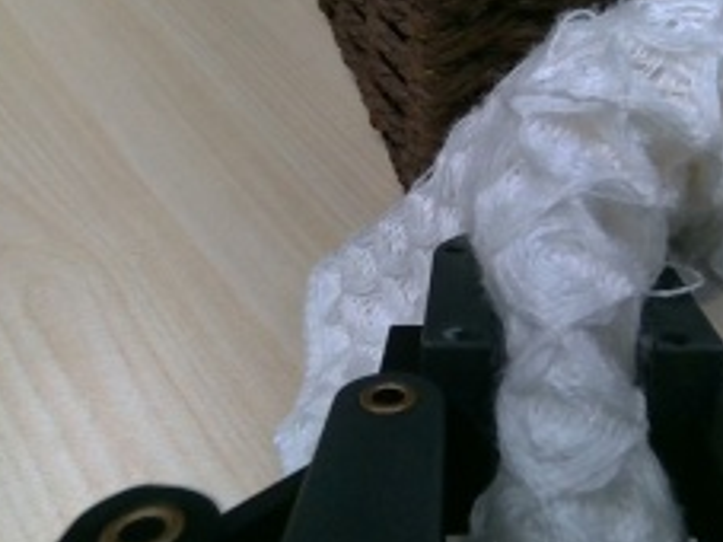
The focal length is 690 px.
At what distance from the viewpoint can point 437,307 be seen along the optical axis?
0.268ft

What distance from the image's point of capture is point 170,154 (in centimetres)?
19.6

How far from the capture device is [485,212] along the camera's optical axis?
0.281 feet

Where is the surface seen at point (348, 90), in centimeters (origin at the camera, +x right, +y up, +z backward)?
(-0.3, 5.3, -20.2)

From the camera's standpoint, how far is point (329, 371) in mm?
115

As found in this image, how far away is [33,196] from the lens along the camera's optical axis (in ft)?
0.635

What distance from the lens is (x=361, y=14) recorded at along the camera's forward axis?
0.172 m

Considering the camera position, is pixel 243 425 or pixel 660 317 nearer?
pixel 660 317

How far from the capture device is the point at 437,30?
0.134m

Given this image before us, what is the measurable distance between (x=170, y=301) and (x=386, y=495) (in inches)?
4.88

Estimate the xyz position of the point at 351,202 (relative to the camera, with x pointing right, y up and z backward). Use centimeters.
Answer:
(-0.2, 1.8, -18.2)

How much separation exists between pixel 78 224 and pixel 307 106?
0.067 m

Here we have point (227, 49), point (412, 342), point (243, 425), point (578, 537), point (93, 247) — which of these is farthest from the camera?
point (227, 49)

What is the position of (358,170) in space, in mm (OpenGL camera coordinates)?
(0, 27, -187)

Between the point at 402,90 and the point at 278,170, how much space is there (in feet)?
0.148

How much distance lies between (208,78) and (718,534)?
185mm

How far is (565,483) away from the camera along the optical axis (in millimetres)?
70

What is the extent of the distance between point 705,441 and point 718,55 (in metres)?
0.044

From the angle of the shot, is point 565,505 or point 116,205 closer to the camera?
point 565,505

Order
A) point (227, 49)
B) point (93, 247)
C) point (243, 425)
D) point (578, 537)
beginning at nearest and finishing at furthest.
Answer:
point (578, 537) → point (243, 425) → point (93, 247) → point (227, 49)

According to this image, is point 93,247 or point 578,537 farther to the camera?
point 93,247

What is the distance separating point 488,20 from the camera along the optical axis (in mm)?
136

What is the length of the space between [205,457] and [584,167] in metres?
0.108
